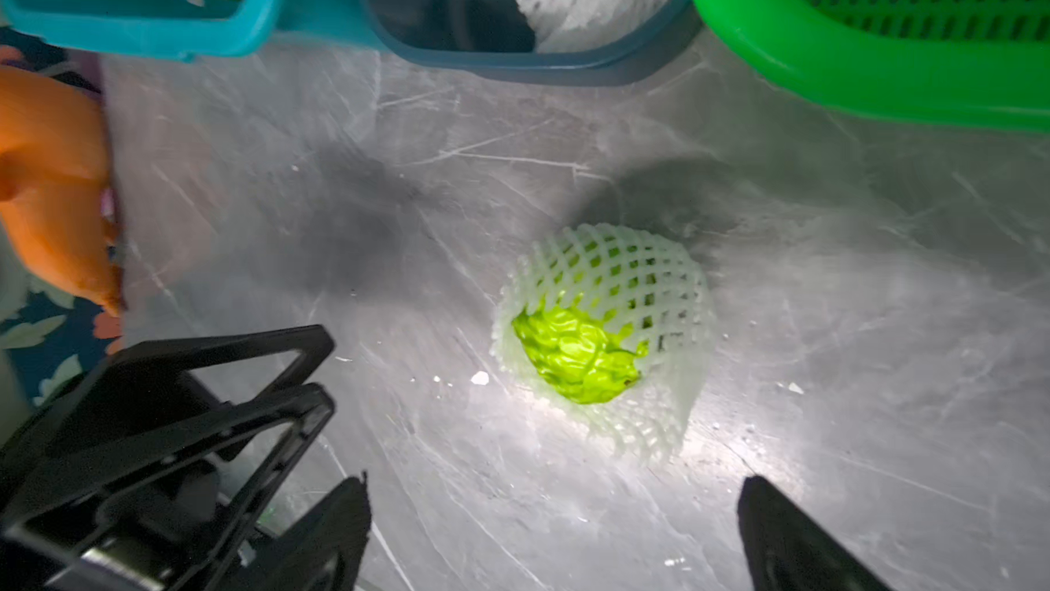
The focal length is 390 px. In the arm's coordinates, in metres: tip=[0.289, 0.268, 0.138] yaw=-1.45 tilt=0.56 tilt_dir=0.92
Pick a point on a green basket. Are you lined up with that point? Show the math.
Green basket: at (871, 76)
Going straight down, the gripper lands at: (614, 400)
Gap right in the picture: about 0.066 m
Gap up in the picture: about 0.094 m
Picture right, in the arm's axes = (cos(yaw), sin(yaw)) = (cos(-1.45), sin(-1.45)) = (0.121, -0.993)
Picture up, in the arm's axes = (-sin(yaw), cos(yaw)) = (0.993, 0.121)
Move = gap right * picture right + gap up * picture up = 0.066 * (0.121, -0.993) + 0.094 * (0.993, 0.121) = (0.101, -0.054) m
New position = tip + move = (0.289, 0.268) + (0.101, -0.054) = (0.390, 0.214) m
Distance to move = sqrt(0.101^2 + (-0.054)^2) = 0.115 m
Lined up (within 0.02 m)? 0.115 >= 0.02, so no
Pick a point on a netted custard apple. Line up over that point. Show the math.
Netted custard apple: at (576, 360)
Going straight down, the gripper lands at: (614, 400)
Gap right in the picture: about -0.014 m
Gap up in the picture: about 0.016 m
Picture right, in the arm's axes = (cos(yaw), sin(yaw)) = (cos(-1.45), sin(-1.45)) = (0.121, -0.993)
Picture up, in the arm's axes = (-sin(yaw), cos(yaw)) = (0.993, 0.121)
Move = gap right * picture right + gap up * picture up = -0.014 * (0.121, -0.993) + 0.016 * (0.993, 0.121) = (0.014, 0.016) m
New position = tip + move = (0.289, 0.268) + (0.014, 0.016) = (0.303, 0.284) m
Distance to move = sqrt(0.014^2 + 0.016^2) = 0.021 m
Lined up before moving (within 0.02 m)? 0.021 >= 0.02, so no
